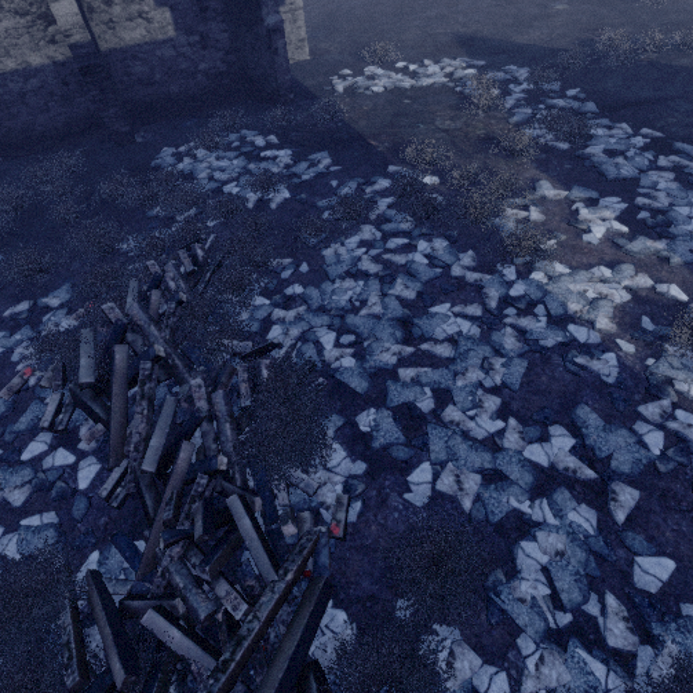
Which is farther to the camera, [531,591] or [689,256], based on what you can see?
[689,256]

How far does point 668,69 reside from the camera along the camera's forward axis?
13054 mm

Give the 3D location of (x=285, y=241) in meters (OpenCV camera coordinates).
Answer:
(-1.31, -2.26, 9.28)

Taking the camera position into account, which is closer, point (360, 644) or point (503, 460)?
point (360, 644)

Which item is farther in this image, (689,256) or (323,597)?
(689,256)

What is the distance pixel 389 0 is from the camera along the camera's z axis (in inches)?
819

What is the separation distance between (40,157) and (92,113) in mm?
2340

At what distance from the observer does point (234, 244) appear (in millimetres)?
8547

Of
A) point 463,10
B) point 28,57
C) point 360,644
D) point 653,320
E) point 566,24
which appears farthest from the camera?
point 463,10

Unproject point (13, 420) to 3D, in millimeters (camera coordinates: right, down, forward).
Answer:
(-5337, 1173, 6880)

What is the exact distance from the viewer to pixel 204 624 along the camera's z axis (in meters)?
4.62

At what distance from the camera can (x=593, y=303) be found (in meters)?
7.39

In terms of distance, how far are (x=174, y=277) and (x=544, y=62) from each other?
45.1 feet

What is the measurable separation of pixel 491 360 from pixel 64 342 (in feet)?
23.1

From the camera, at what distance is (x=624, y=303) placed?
24.5ft

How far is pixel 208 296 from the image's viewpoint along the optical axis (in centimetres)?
810

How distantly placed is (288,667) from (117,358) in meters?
4.77

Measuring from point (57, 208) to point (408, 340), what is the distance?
9439 mm

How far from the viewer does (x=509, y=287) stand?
780cm

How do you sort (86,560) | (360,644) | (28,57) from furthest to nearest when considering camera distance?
(28,57) > (86,560) > (360,644)

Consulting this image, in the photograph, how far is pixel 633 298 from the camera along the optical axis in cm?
752

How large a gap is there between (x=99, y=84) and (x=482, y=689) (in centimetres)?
1515

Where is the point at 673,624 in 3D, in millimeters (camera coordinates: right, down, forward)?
(3232, 2750, 4629)
